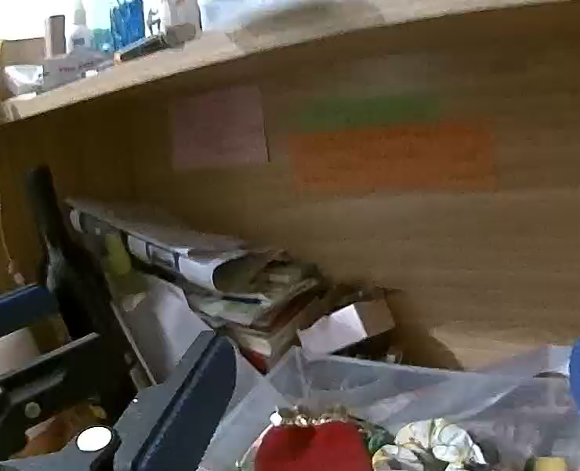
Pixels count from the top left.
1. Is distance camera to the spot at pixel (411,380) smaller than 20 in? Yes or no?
Yes
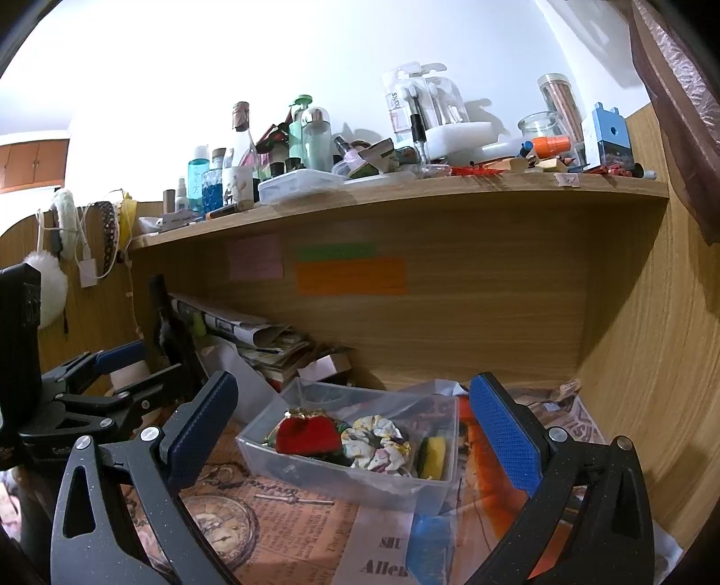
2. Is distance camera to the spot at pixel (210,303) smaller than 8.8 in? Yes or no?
No
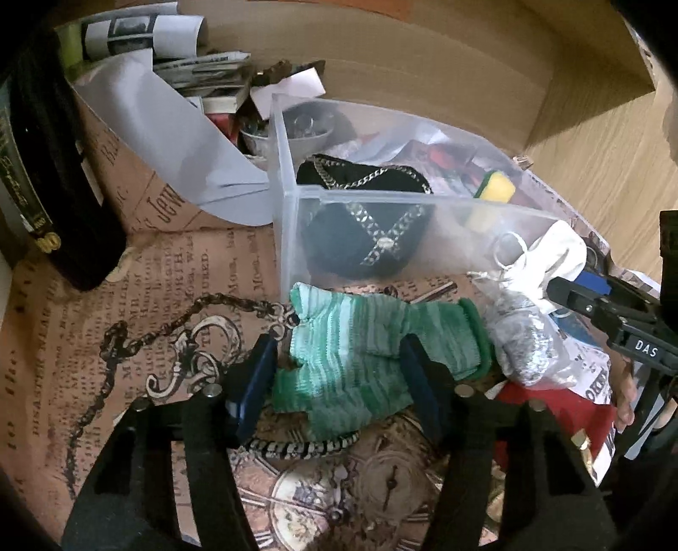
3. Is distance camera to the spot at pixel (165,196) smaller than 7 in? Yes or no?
Yes
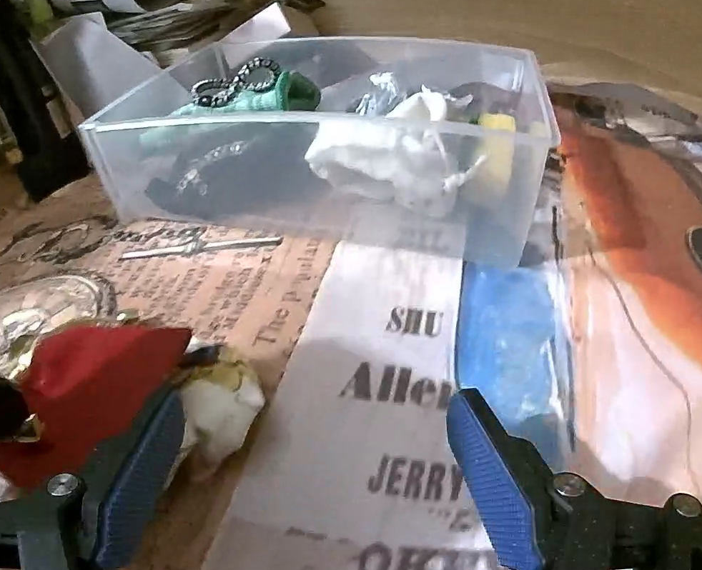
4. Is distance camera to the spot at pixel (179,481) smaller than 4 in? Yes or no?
No
